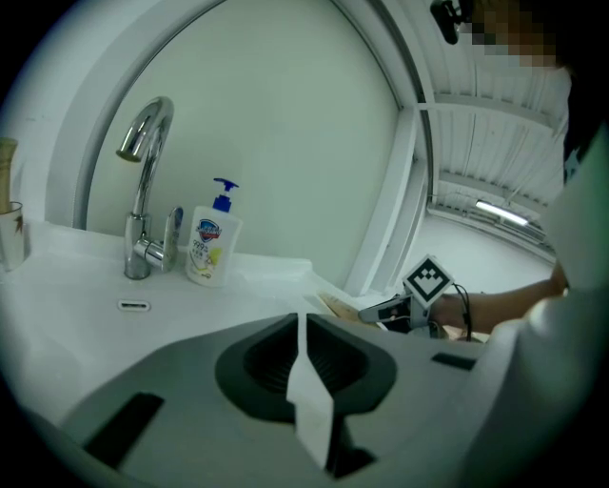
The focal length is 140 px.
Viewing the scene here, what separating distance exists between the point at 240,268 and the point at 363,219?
1.018m

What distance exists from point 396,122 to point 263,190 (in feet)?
5.280

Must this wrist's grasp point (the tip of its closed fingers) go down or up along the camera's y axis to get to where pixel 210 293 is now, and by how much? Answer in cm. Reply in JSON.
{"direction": "down", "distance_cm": 3.8}

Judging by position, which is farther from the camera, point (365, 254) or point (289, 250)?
point (365, 254)

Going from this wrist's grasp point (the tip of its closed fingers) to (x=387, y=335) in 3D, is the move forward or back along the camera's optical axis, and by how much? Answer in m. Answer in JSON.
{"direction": "back", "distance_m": 0.043}

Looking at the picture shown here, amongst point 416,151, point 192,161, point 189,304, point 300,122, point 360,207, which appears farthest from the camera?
point 416,151

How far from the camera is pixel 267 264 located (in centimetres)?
41.5

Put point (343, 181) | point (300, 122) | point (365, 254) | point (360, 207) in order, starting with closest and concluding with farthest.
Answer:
point (300, 122)
point (343, 181)
point (360, 207)
point (365, 254)

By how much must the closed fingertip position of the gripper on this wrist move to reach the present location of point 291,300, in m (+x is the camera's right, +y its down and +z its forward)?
(-0.042, 0.090, 0.242)

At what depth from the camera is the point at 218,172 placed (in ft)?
1.174

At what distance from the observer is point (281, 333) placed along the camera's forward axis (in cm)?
8.2

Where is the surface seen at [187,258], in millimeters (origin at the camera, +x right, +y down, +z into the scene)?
(-215, 26, 221)

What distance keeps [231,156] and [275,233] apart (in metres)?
0.322

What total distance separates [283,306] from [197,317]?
18.3cm

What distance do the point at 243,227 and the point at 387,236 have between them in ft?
3.915

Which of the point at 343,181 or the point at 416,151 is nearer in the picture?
the point at 343,181

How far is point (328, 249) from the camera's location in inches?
34.73

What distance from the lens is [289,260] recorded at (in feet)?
1.597

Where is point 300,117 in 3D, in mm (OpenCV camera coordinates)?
(-18, -496, 454)

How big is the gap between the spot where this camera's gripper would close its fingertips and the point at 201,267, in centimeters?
22.3

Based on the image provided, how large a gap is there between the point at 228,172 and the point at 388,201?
3.975 ft

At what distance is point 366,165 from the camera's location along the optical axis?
0.878 metres

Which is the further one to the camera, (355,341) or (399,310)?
(399,310)

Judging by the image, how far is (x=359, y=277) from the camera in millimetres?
1196

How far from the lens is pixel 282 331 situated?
8.4 centimetres

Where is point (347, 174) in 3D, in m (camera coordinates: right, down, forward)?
(0.250, -0.406, 0.771)

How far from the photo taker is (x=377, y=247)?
3.736 ft
